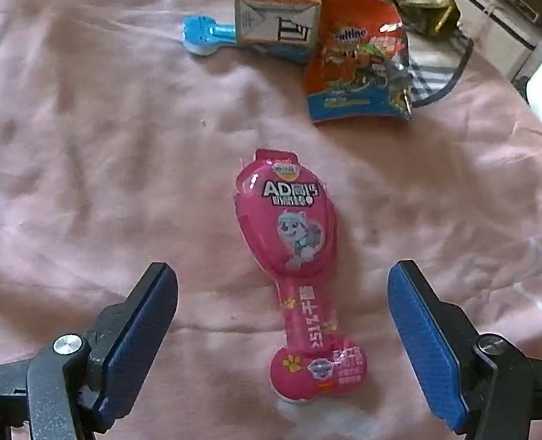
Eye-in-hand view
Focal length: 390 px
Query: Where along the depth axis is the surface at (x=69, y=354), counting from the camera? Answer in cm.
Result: 7.3 cm
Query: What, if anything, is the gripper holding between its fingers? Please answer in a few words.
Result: Nothing
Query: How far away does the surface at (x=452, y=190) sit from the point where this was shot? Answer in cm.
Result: 20.6 cm
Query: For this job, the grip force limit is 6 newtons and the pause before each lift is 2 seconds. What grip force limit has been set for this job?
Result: The grip force limit is 6 newtons.
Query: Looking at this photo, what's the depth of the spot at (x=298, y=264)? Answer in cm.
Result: 14.9 cm
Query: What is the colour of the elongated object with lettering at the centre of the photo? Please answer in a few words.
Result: Bright pink
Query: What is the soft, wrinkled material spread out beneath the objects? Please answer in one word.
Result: Cloth
